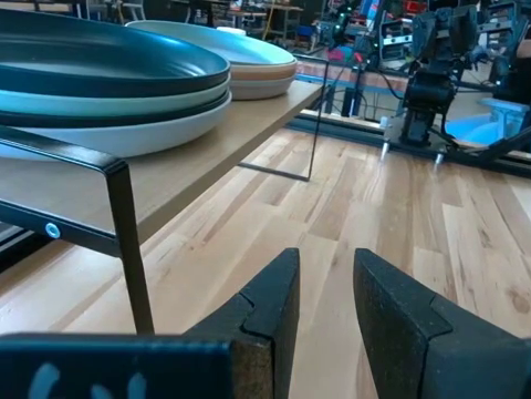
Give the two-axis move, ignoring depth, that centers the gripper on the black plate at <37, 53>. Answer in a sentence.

To aim the arm at the black plate at <37, 53>, jog it 20.8 centimeters left and 6.9 centimeters up.

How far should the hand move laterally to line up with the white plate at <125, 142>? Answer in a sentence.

The side-to-side move that centers the gripper on the white plate at <125, 142> is 10.1 centimeters left.

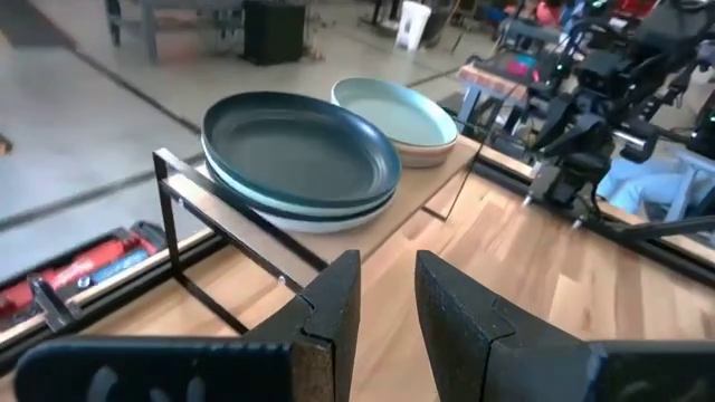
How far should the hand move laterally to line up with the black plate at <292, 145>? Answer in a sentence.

The side-to-side move that centers the gripper on the black plate at <292, 145> is 8.3 centimeters left.

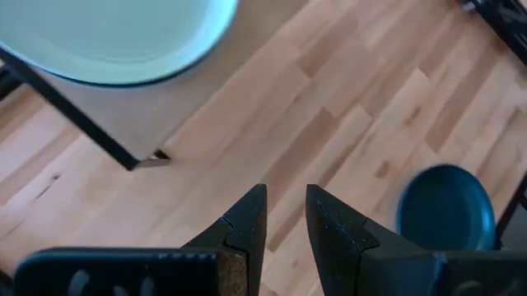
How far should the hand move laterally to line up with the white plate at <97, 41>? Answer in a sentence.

The side-to-side move that centers the gripper on the white plate is 14.0 centimeters left.

